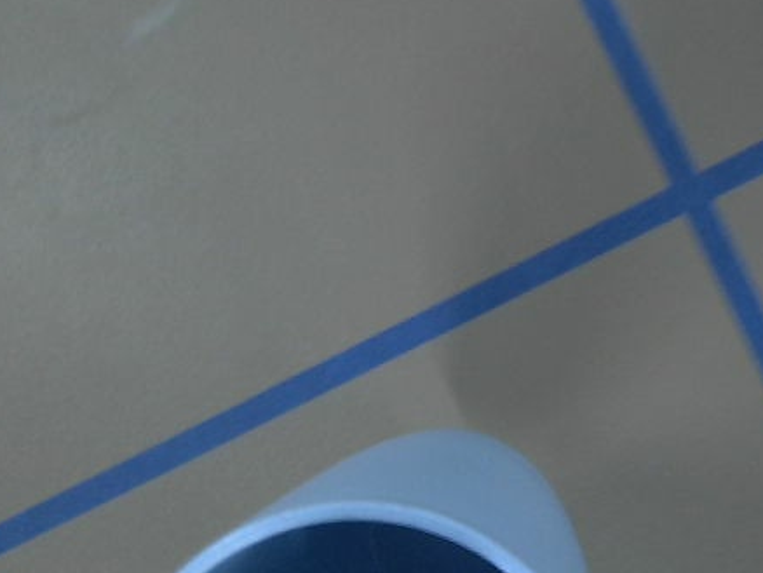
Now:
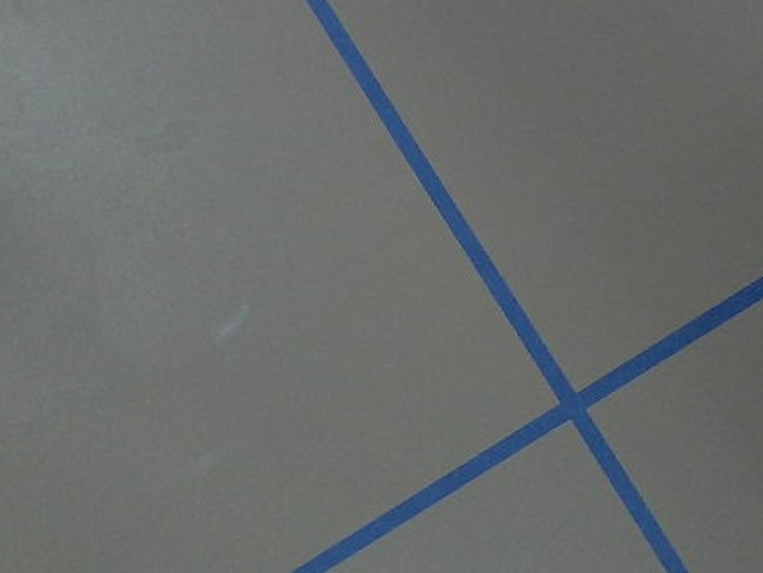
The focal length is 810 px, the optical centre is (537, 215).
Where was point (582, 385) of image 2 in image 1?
[707, 163]
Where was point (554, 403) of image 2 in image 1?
[662, 185]
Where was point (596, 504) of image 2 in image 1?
[711, 359]
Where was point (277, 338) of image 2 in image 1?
[223, 50]
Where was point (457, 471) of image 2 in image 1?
[486, 284]
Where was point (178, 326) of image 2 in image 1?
[70, 20]
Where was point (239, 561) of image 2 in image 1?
[112, 401]
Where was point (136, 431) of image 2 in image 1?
out of view
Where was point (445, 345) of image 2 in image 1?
[490, 82]
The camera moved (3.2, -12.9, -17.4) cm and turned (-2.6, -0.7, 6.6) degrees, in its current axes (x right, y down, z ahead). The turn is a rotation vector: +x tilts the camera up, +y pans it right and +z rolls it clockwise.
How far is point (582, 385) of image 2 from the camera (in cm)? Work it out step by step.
Match in image 1: (707, 163)
Lens distortion: small
Corrected for the turn = (707, 163) rotated by (2.6, 0.7, -6.6) degrees = (709, 106)
Shift in y = 106 − 385 = -279 px
Pixels from centre = 106 − 215 = -109 px
Depth = (focal length × move down − pixels from centre × move ahead) ÷ shift = (810 × (-12.9) − (-109) × (-17.4)) ÷ (-279) = (-10449 − 1896.6) ÷ (-279) = -12345.6 ÷ (-279) = 44.2 cm
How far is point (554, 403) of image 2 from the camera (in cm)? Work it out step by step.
Match in image 1: (662, 185)
Lens distortion: small
Corrected for the turn = (662, 185) rotated by (2.6, 0.7, -6.6) degrees = (666, 133)
Shift in y = 133 − 403 = -270 px
Pixels from centre = 133 − 215 = -82 px
Depth = (focal length × move down − pixels from centre × move ahead) ÷ shift = (810 × (-12.9) − (-82) × (-17.4)) ÷ (-270) = (-10449 − 1426.8) ÷ (-270) = -11875.8 ÷ (-270) = 44.0 cm
